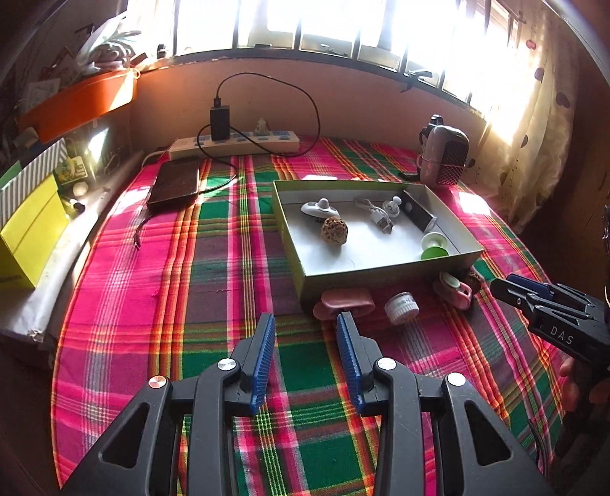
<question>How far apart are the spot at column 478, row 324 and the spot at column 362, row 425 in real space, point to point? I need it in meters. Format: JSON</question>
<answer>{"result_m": 0.172}</answer>
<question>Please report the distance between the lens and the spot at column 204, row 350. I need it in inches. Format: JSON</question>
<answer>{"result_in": 6.3}</answer>
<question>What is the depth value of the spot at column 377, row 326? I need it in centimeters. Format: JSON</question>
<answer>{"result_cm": 19.2}</answer>
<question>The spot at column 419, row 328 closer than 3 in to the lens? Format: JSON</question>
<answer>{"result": false}</answer>
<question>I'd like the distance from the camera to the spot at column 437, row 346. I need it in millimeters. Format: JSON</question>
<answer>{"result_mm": 181}</answer>
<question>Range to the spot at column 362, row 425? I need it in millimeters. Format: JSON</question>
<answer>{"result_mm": 132}</answer>
